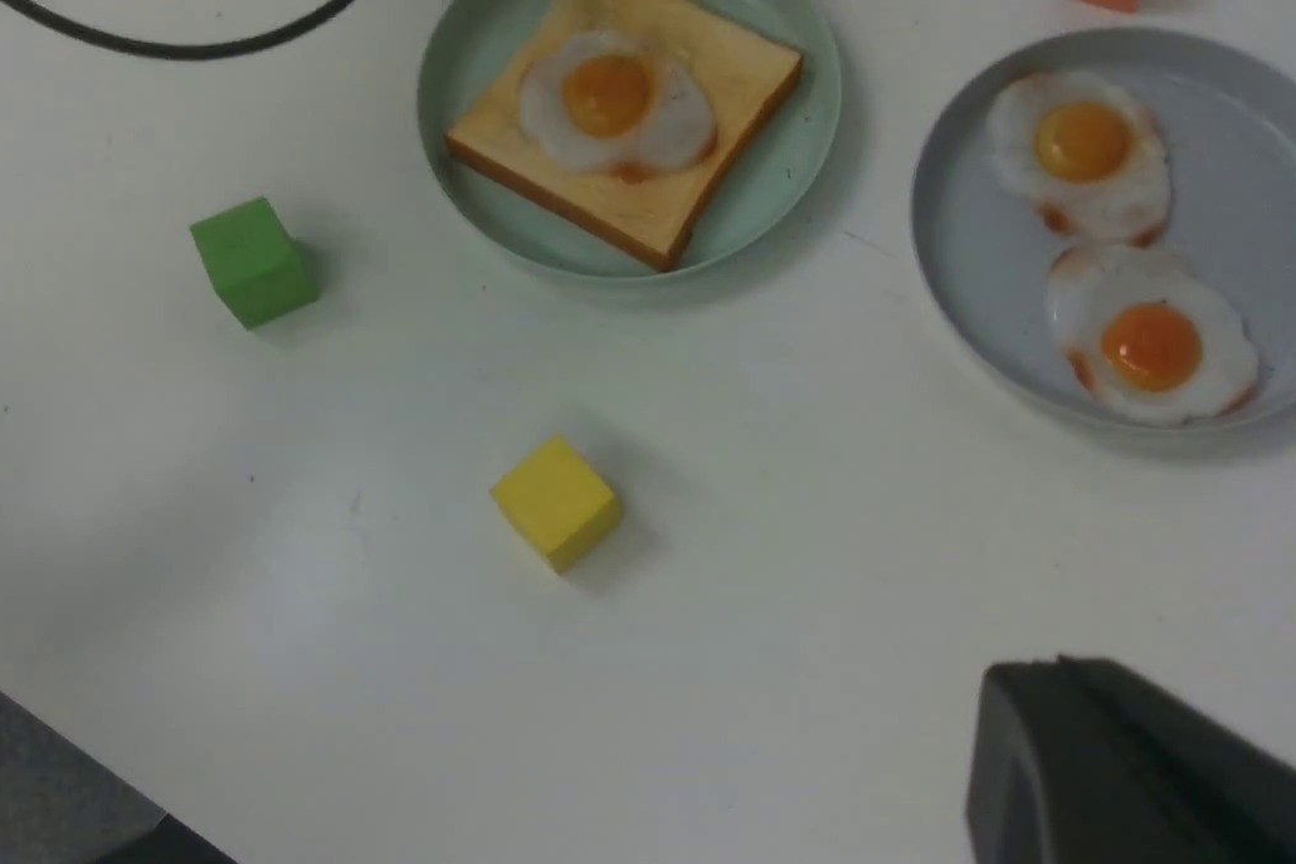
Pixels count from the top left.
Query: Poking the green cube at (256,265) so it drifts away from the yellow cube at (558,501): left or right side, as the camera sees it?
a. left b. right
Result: b
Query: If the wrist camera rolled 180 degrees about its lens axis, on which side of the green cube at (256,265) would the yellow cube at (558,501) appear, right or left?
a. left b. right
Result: a
